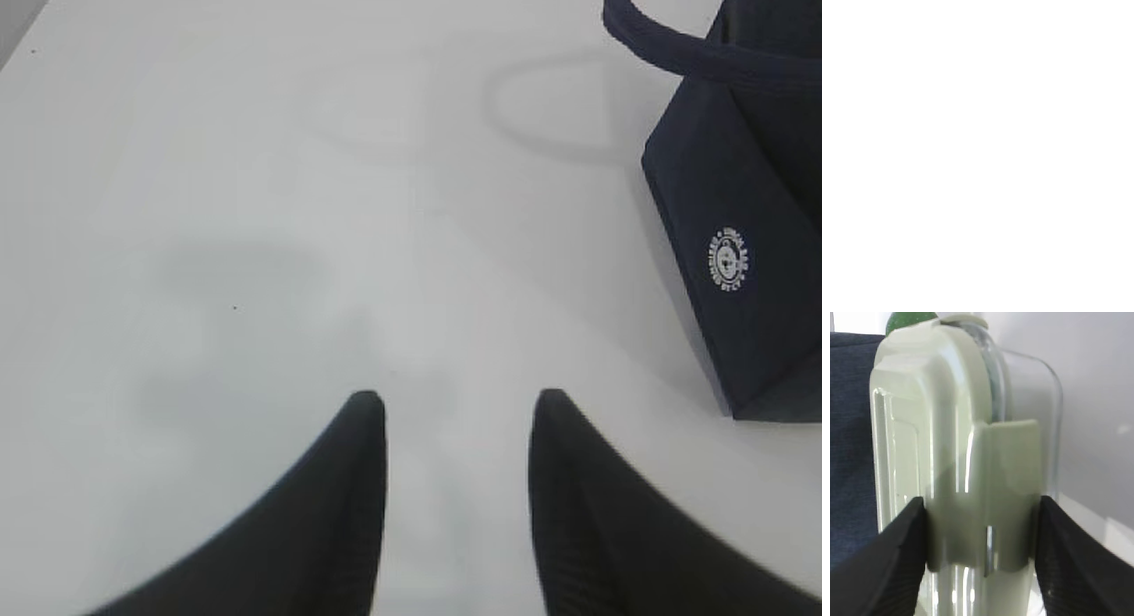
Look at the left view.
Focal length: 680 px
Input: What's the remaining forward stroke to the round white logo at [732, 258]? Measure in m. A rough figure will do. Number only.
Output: 0.16
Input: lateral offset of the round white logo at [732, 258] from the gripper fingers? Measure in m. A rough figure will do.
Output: right: 0.11
